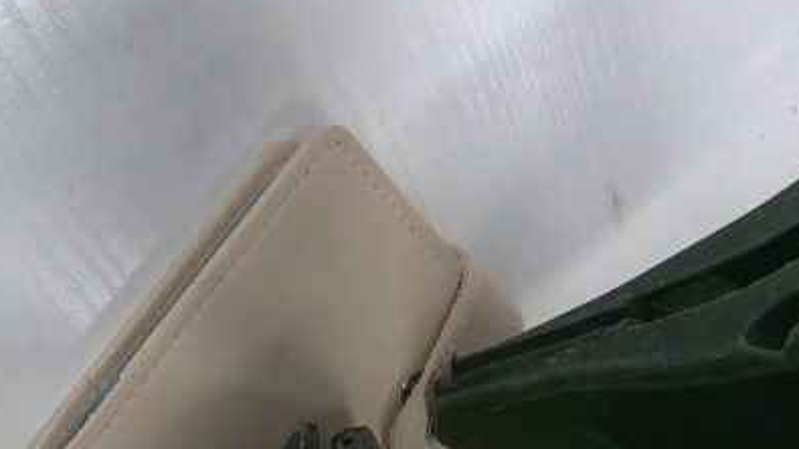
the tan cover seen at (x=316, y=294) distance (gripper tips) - 2.9cm
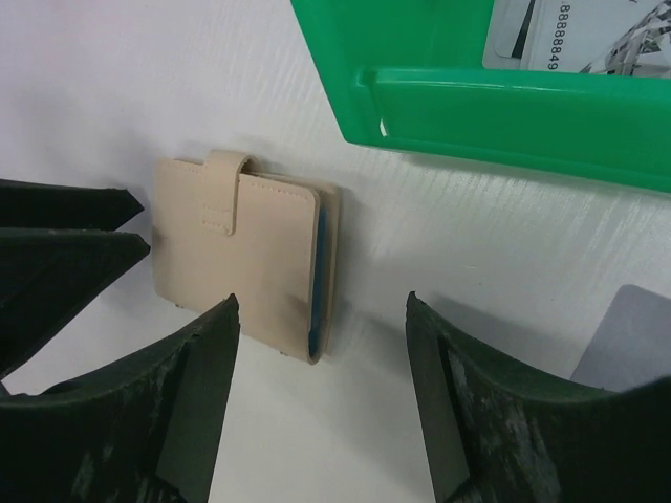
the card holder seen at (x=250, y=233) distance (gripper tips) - 4.7cm
